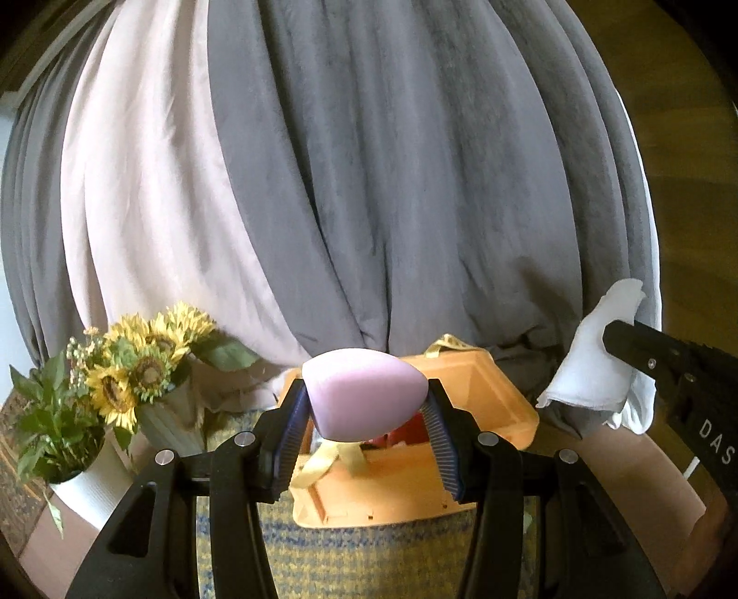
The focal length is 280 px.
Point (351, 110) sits 344 mm from the camera.
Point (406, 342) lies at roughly 458 mm from the camera.
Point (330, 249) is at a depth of 415 mm.
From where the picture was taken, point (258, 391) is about 560 mm away.
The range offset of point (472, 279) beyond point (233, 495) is 427 mm.
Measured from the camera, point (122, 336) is 295 mm away.
